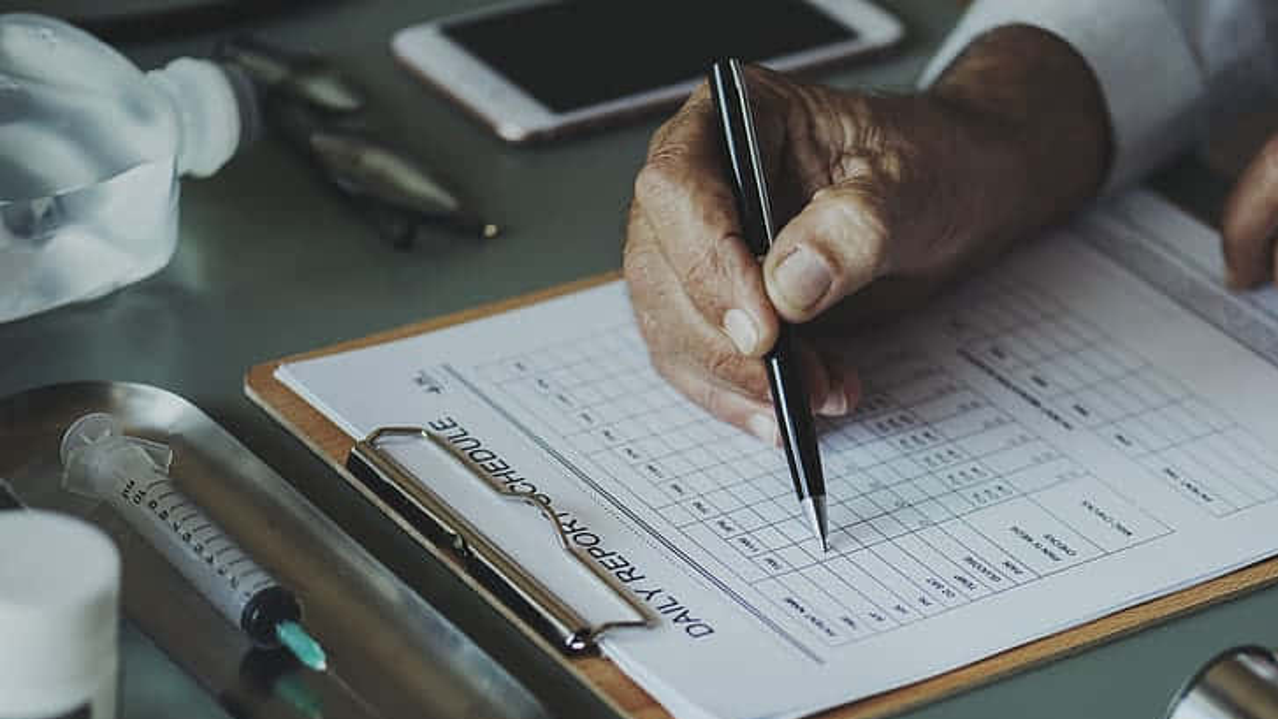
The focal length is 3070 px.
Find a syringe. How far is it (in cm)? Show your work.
Pixel: (185, 531)
Edges: (72, 426), (326, 668)
Apparent size = sqrt((326 - 72)^2 + (668 - 426)^2) = 351 px
Actual size: about 9.0 cm
Depth = focal length * actual size / apparent size = 3070 * 9.0 / 351 = 78.7 cm
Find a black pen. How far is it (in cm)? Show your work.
Pixel: (760, 243)
Edges: (725, 60), (823, 549)
Apparent size = sqrt((823 - 725)^2 + (549 - 60)^2) = 499 px
Actual size: about 14.1 cm
Depth = focal length * actual size / apparent size = 3070 * 14.1 / 499 = 86.7 cm
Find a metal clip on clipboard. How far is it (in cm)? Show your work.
Pixel: (480, 545)
Edges: (357, 443), (607, 630)
Apparent size = sqrt((607 - 357)^2 + (630 - 443)^2) = 312 px
Actual size: about 8.0 cm
Depth = focal length * actual size / apparent size = 3070 * 8.0 / 312 = 78.7 cm
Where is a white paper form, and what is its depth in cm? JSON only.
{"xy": [922, 477], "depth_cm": 85.3}
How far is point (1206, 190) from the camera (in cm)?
104.9
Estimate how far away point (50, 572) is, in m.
0.665
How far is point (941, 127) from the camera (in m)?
0.943
